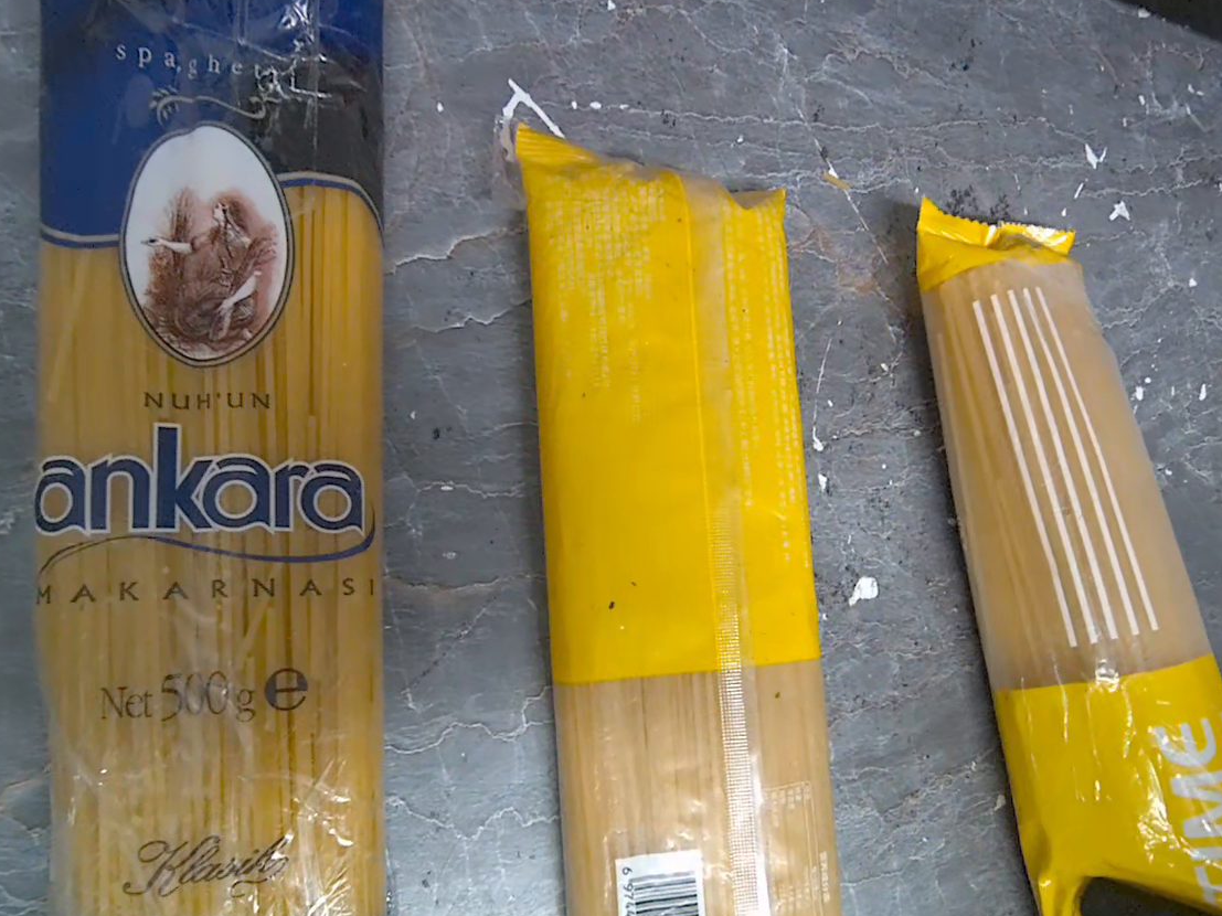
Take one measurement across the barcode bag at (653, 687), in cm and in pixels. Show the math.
Real span ≈ 8.0 cm
Edges: (554, 693), (821, 678)
Apparent span = sqrt((821 - 554)^2 + (693 - 678)^2) = 267 px
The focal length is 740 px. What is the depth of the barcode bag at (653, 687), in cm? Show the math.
Depth = focal length * real span / apparent span = 740 * 8.0 / 267 = 22.2 cm
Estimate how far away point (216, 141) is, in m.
0.181
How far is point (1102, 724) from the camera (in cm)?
23.3
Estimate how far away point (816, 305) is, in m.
0.263
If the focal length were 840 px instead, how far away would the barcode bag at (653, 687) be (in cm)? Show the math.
Depth = focal length * real span / apparent span = 840 * 8.0 / 267 = 25.2 cm
